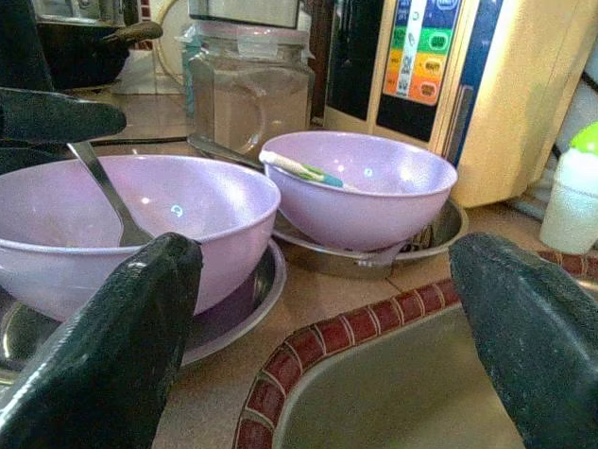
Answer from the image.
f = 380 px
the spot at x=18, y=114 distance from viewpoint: 18.3 cm
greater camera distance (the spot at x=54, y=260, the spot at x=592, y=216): the spot at x=592, y=216
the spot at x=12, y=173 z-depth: 19.0 cm
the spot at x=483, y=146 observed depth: 30.2 cm
